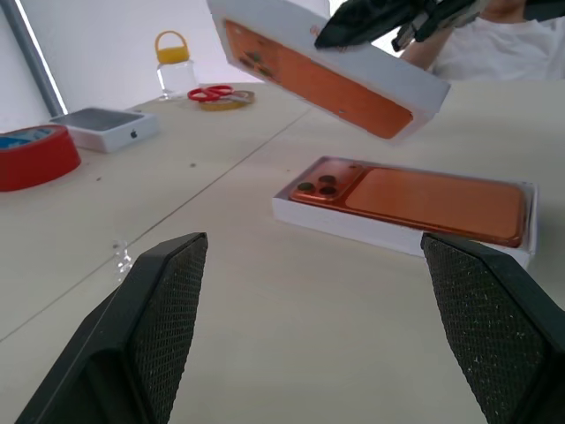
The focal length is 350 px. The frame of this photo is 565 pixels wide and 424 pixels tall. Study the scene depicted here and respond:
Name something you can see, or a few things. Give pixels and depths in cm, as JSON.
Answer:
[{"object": "box", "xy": [396, 231], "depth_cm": 23.7}]

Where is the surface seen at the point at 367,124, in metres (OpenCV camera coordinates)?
(0.076, -0.080, 0.312)

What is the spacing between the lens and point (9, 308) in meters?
0.238

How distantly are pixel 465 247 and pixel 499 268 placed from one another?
0.035ft

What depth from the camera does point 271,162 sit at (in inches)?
15.77

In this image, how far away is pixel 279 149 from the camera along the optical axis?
434 mm

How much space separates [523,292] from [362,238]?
19.0 centimetres

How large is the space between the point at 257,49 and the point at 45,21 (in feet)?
2.766

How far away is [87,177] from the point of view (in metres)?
0.432

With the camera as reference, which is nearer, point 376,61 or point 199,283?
point 199,283

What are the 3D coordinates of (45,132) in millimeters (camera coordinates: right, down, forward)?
(-310, -106, 450)

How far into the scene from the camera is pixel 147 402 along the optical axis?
0.063m

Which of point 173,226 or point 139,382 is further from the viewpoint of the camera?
point 173,226

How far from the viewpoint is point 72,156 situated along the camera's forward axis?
1.506 feet

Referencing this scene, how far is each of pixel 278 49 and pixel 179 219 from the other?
0.167m

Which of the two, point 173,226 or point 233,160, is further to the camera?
point 233,160

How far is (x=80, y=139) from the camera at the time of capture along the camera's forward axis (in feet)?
1.725

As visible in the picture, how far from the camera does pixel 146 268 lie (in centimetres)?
7.3
